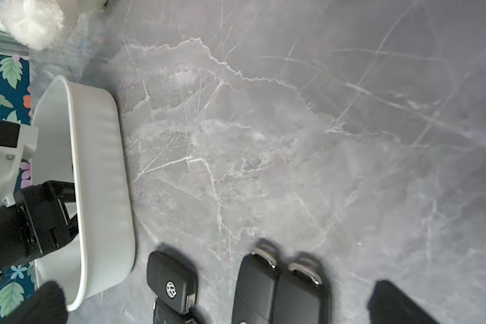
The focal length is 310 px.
1. Suppose the black car key near [301, 312] and the black three-button fob near [171, 279] were aligned directly in front of the lens, one behind the other. Which would be hidden, the black three-button fob near [171, 279] or the black car key near [301, 312]?
the black three-button fob
2. If a photographer sorted just the black car key near [301, 312] and the black three-button fob near [171, 279] into near and far layers, would the black three-button fob near [171, 279] go in the background or the foreground?
the background
3. Suppose the black car key near [301, 312] gets towed away from the black three-button fob near [171, 279]. Which side of the black car key near [301, 312] is at the back, right or left?
left
4. Which way should the wrist shift in the image, right or left, to go from hovering above the black three-button fob near [171, 279] to hovering above the black car key near [301, 312]?
right
